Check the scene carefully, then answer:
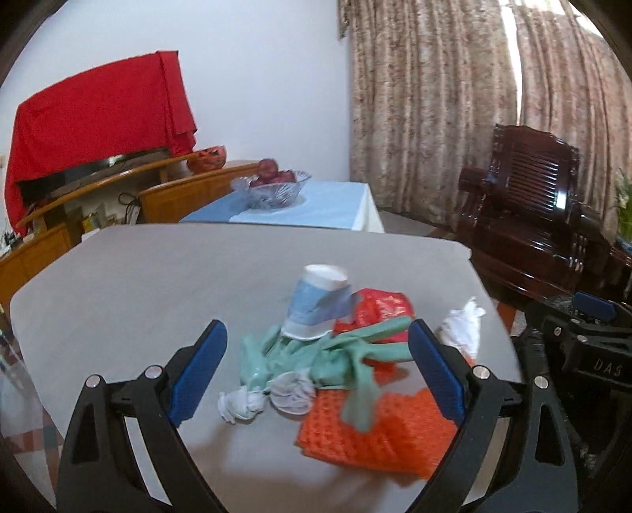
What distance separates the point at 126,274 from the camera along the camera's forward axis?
410 millimetres

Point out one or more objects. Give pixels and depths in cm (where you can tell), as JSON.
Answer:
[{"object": "glass fruit bowl", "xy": [273, 190]}, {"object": "blue-clothed table", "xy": [328, 205], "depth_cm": 74.3}, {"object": "red cloth", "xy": [95, 115]}, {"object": "blue-and-white paper cup", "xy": [316, 304], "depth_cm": 24.1}, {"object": "grey table", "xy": [150, 284], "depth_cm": 38.0}, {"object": "dark wooden armchair", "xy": [529, 205]}]

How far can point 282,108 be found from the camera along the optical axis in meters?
1.787

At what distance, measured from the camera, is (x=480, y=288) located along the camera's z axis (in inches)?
13.48

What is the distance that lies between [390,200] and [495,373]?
2.274m

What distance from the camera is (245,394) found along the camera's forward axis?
0.598 ft

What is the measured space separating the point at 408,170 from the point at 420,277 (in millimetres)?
1986

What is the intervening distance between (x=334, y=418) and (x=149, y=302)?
0.347m

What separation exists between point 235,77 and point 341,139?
1342mm

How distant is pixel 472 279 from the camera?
14.42 inches

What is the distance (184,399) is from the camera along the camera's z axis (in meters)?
0.062

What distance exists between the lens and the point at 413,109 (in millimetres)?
1749

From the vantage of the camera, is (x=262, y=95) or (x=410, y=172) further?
(x=410, y=172)

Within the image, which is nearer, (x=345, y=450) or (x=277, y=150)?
(x=345, y=450)

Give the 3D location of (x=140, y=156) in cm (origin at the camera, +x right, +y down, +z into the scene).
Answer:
(-101.3, -58.7, 102.1)

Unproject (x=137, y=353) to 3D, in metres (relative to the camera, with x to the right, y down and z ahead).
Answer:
(-0.237, 0.125, 0.237)

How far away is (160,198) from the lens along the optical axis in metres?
1.056
